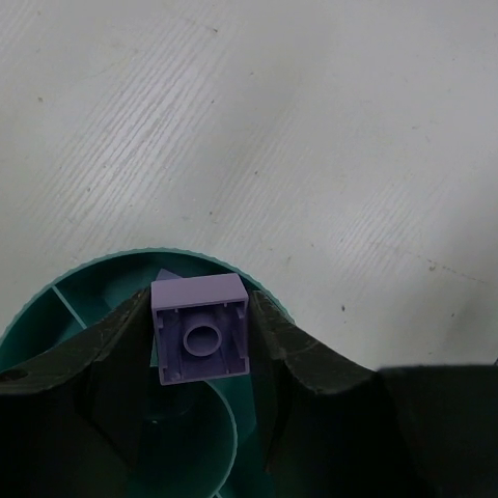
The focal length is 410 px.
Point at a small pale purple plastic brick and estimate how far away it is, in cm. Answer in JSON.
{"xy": [198, 311], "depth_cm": 13.7}
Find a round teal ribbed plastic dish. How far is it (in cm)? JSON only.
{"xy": [198, 441], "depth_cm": 20.3}
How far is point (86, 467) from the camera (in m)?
0.07
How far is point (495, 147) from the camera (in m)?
0.30
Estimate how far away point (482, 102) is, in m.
0.30
